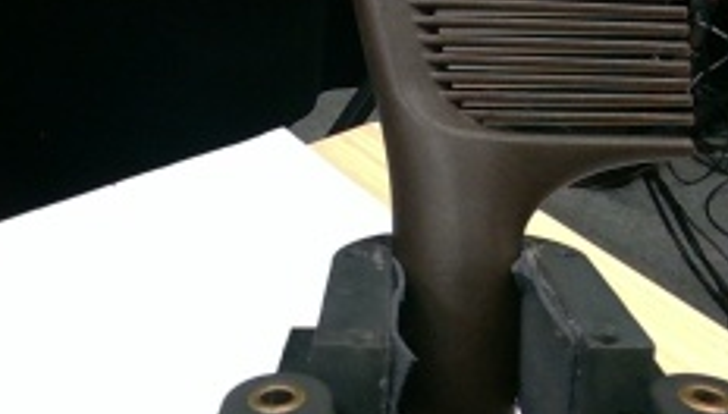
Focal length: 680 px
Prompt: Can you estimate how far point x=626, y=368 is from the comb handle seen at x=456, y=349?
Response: 28 mm

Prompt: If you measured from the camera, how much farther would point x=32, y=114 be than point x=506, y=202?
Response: 401 mm

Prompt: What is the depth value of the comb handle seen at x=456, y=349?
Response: 94 mm

